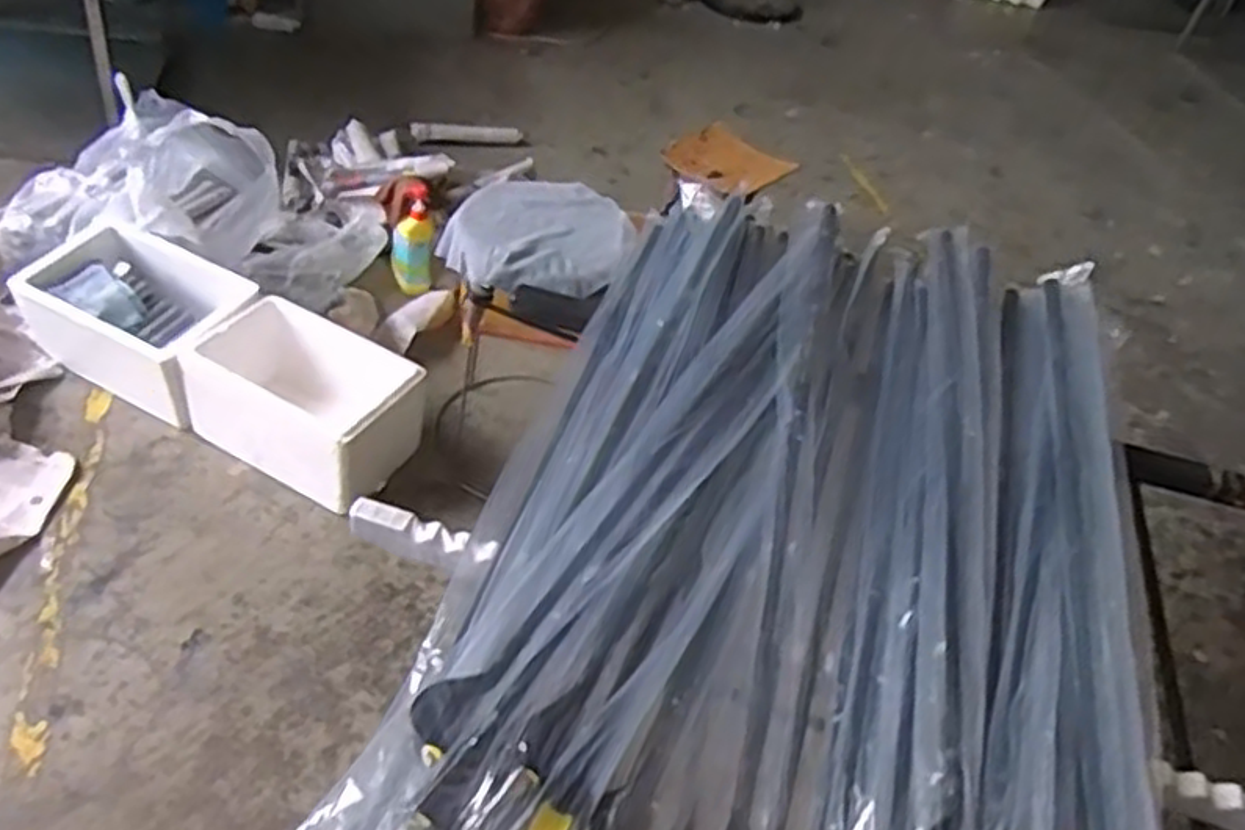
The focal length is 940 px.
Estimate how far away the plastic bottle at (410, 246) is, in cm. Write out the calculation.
Opposite edges: (418, 180), (411, 297)
Real size ≈ 23.7 cm
Size in the image = √((418 - 411)² + (297 - 180)²) = 117 px
Depth = focal length · real size / size in the image = 940 · 23.7 / 117 = 190.4 cm
